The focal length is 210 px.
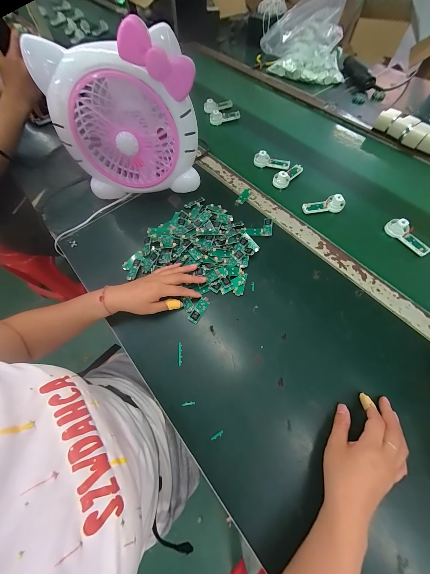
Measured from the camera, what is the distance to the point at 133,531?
7.14 inches

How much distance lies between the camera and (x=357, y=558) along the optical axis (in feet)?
0.70

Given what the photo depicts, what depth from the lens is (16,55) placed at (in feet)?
1.60

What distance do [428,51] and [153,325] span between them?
8.650ft

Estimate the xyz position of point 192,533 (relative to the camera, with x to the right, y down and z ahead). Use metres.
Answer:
(-0.083, 0.919, 0.770)

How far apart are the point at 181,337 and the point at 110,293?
141 millimetres

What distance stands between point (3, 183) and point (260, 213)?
641 millimetres

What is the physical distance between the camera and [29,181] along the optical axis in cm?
52.7

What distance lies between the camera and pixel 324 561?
217mm

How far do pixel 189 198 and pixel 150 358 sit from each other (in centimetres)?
36.8

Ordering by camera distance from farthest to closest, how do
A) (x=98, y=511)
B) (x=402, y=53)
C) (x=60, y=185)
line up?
(x=402, y=53) → (x=60, y=185) → (x=98, y=511)

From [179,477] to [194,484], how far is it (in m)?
0.04

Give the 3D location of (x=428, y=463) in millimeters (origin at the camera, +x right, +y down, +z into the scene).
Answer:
(290, 239, 280)

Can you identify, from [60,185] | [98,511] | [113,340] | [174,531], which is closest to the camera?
[98,511]

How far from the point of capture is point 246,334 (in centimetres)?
36.3

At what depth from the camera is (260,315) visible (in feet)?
1.24

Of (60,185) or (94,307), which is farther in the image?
(60,185)

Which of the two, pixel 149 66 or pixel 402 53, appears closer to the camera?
pixel 149 66

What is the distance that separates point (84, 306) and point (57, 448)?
215 mm

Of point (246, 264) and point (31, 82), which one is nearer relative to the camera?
point (246, 264)

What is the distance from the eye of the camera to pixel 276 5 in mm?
725

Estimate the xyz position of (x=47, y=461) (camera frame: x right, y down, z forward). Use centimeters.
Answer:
(-13.8, 14.3, 16.9)

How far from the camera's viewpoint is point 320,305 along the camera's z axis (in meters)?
0.38
